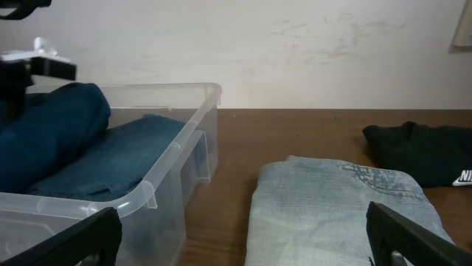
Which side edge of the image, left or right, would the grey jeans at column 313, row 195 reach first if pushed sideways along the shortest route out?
right
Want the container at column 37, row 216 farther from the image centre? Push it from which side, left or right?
right
